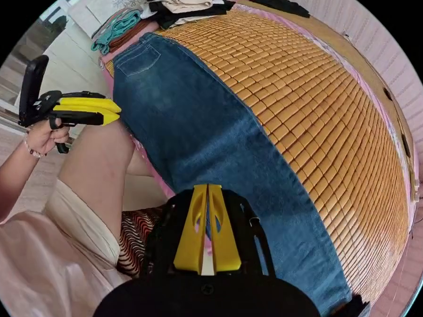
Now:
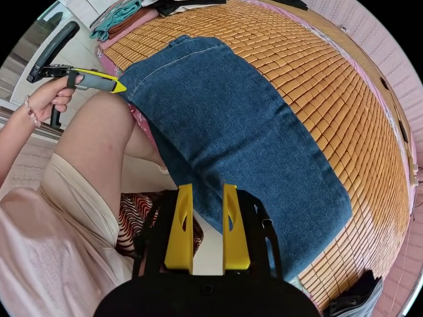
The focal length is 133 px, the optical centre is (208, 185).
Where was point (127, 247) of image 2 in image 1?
[126, 266]
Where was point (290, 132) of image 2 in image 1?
[282, 168]
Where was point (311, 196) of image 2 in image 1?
[300, 231]
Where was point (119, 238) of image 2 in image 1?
[120, 257]
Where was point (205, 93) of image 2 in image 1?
[200, 127]
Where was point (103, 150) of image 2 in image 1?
[104, 178]
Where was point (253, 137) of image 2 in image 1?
[245, 174]
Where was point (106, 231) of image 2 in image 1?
[108, 252]
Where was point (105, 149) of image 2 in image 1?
[106, 176]
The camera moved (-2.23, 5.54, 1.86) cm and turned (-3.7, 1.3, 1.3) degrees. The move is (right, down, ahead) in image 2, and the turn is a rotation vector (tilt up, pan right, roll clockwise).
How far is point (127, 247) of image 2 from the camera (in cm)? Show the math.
Same point in image 1: (126, 266)
Lens distortion: too large to triangulate
Depth ~ 29.4 cm
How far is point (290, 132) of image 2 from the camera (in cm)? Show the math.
Same point in image 1: (282, 168)
Lens distortion: too large to triangulate
Depth ~ 23.7 cm
